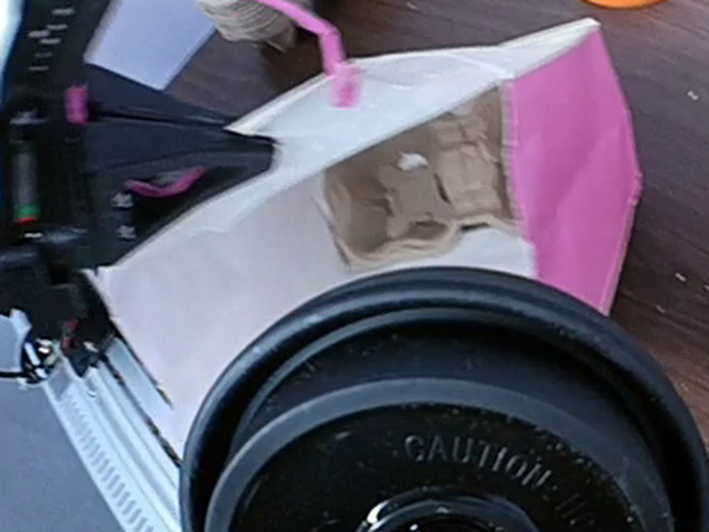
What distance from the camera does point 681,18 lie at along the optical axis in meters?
0.471

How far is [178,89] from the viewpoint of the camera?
773 mm

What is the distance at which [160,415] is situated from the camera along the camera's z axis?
0.553m

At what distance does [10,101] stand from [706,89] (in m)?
0.462

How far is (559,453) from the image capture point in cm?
7.8

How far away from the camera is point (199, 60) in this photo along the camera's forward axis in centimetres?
77.9

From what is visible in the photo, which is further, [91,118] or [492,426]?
[91,118]

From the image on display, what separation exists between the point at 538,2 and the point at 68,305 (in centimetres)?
50.2

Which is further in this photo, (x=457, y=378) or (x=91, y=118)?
(x=91, y=118)

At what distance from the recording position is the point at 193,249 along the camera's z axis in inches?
11.69

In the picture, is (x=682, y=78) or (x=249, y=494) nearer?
(x=249, y=494)

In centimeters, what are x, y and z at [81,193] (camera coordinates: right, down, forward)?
(-8.5, -2.2, 19.2)

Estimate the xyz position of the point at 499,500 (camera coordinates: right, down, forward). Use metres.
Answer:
(0.019, 0.031, 0.081)

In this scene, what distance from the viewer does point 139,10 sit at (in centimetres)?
76.5

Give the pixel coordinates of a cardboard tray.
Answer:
[419, 191]

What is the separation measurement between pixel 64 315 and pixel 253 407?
0.147m

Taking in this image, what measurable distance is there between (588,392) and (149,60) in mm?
826

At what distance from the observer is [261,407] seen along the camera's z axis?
0.093m
